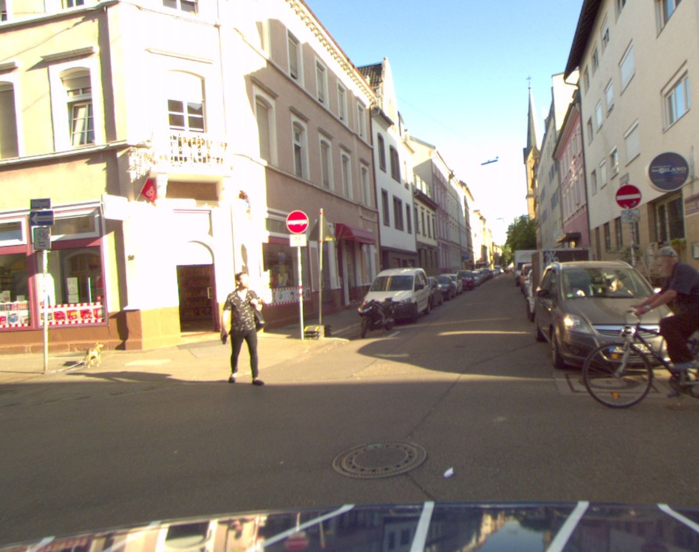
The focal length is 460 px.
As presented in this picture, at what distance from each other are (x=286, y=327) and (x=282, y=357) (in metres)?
4.38

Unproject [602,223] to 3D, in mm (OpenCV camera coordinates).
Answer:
(13100, -2677, 21591)

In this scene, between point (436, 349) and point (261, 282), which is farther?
point (261, 282)

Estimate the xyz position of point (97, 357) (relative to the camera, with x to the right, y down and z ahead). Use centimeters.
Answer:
(-520, 174, 1088)

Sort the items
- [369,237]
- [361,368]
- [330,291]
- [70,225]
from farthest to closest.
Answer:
[369,237]
[330,291]
[70,225]
[361,368]

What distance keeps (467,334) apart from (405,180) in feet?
78.3

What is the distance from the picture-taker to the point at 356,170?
22857mm

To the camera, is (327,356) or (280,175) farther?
(280,175)

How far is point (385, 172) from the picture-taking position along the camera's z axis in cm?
2798

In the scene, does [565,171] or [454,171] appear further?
[454,171]

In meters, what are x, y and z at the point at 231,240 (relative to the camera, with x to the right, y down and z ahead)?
(-3.07, -0.96, 13.27)

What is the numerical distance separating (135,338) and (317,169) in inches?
367

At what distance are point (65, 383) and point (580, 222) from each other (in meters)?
28.3

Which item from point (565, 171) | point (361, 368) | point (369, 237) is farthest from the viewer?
point (565, 171)

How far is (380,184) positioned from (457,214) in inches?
1491

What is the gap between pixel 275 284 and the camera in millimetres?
15104

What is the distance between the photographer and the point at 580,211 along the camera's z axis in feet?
92.9

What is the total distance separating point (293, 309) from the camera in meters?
15.9

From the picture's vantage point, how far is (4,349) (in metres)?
13.8

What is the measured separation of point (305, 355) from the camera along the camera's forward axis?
1126 cm

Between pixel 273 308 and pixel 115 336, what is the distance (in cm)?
405

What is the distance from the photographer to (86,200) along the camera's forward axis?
12.8m

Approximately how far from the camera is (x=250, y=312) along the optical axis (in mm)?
7473
